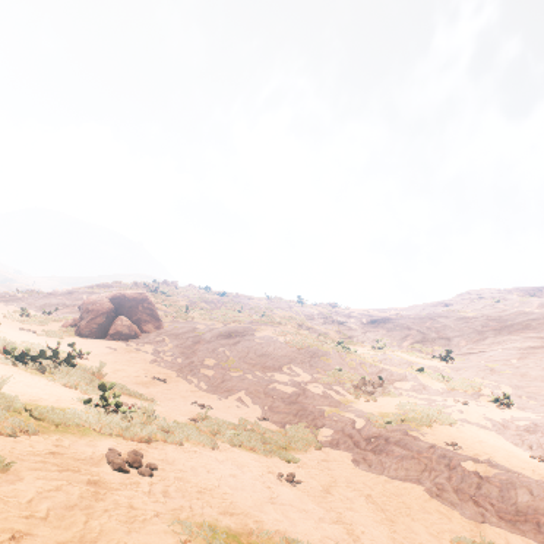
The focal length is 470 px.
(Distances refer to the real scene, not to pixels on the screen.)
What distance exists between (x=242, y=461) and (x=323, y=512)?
197cm

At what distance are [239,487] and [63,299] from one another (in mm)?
23551

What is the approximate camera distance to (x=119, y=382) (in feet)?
41.5

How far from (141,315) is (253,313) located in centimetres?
869

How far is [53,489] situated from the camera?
3.47 meters

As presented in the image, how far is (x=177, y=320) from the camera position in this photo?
2291 cm

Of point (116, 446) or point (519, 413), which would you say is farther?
point (519, 413)

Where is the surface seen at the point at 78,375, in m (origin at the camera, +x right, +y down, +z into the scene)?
(-4.64, 2.52, 10.72)

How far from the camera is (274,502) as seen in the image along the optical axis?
224 inches

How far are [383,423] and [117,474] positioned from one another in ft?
29.0

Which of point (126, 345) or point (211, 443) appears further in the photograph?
point (126, 345)

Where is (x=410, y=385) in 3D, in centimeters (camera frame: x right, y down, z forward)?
(486, 412, 1638)

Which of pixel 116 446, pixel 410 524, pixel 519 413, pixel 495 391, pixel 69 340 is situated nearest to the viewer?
pixel 116 446

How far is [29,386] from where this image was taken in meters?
7.58

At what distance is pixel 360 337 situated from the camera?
28676 millimetres

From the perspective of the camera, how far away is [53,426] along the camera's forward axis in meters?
5.44

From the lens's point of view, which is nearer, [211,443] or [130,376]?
[211,443]

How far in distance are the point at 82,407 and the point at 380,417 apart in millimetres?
7983

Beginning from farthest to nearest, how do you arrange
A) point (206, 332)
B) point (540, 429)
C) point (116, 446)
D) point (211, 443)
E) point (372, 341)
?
point (372, 341) → point (206, 332) → point (540, 429) → point (211, 443) → point (116, 446)

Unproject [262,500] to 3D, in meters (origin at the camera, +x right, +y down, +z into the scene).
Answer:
(-0.12, 2.87, 5.48)

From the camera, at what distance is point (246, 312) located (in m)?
27.8

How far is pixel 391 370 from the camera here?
17.4m

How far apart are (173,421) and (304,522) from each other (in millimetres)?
4361
